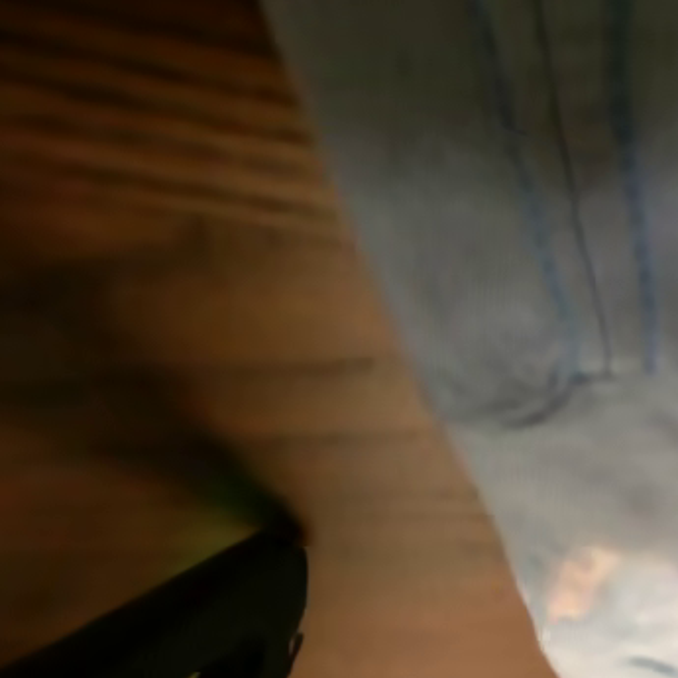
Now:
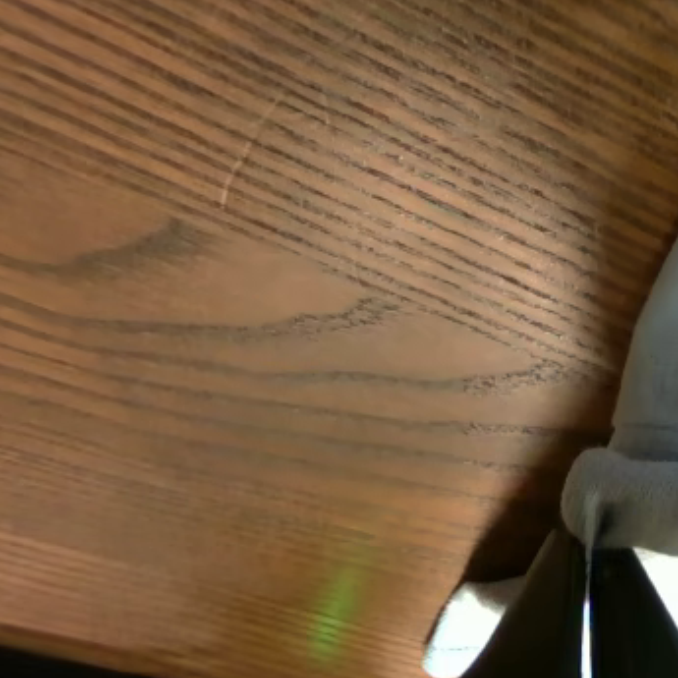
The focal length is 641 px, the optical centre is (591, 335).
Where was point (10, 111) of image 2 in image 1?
out of view
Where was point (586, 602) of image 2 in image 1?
on the gripper
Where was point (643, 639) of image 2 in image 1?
on the gripper
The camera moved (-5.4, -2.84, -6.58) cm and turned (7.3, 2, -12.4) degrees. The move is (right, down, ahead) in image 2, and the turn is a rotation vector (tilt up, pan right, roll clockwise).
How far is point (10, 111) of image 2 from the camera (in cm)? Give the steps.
Match in image 1: out of view, so can't triangulate
Estimated depth ~ 8.7 cm
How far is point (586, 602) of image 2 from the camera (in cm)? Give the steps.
Match in image 1: it moves with the camera, so can't triangulate
Estimated depth ~ 7.7 cm
